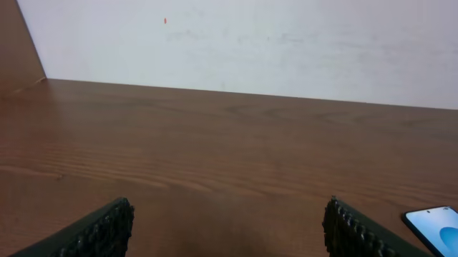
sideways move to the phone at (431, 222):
Right: 24.6 cm.
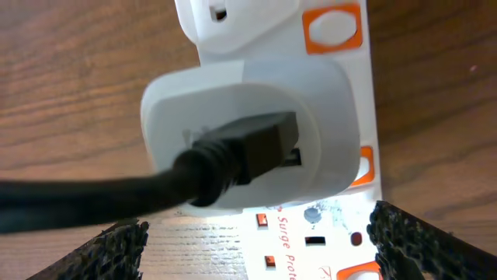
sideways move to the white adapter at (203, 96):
Left: 1.2 cm.
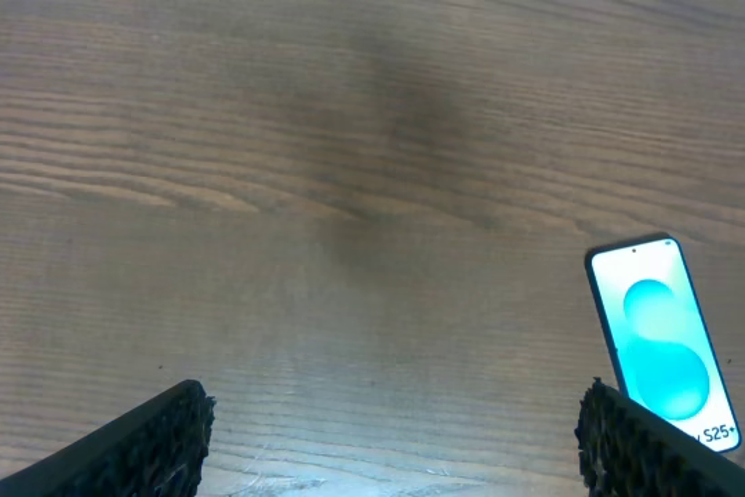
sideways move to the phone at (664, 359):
Right: 19.2 cm.
